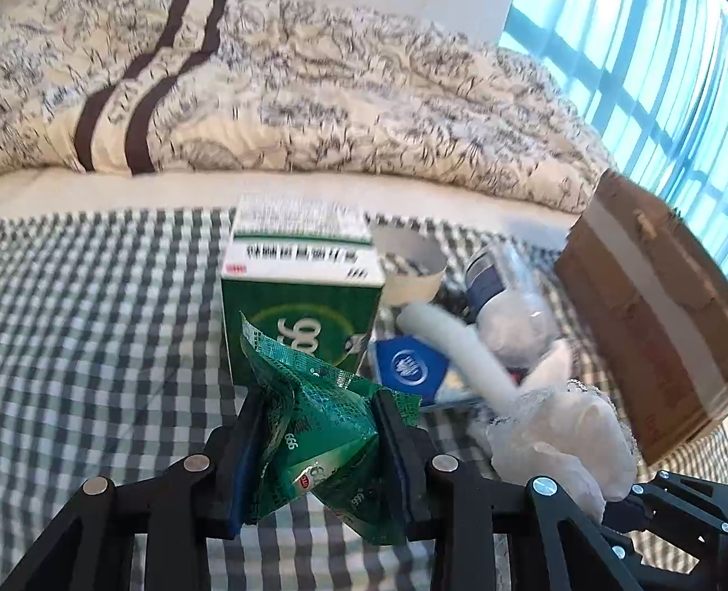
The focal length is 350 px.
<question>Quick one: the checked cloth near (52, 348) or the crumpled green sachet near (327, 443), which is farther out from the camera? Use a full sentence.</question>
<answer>Comparing how far the crumpled green sachet near (327, 443) and the checked cloth near (52, 348) are from the camera, the farther is the checked cloth.</answer>
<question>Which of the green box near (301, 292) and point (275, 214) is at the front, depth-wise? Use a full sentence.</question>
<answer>Checking the green box near (301, 292) against point (275, 214), the one with less depth is the green box near (301, 292).</answer>
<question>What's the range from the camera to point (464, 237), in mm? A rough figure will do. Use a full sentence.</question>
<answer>From where the picture was taken, point (464, 237) is about 366 millimetres away.</answer>
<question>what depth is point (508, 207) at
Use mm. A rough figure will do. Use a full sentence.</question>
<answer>From the viewpoint of this photo, point (508, 207) is 498 millimetres away.</answer>
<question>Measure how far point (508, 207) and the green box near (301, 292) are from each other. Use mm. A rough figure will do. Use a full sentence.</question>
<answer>The real-world distance between point (508, 207) and the green box near (301, 292) is approximately 452 millimetres.</answer>
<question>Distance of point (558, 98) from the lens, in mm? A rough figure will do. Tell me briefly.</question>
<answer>Point (558, 98) sits 644 millimetres from the camera.</answer>
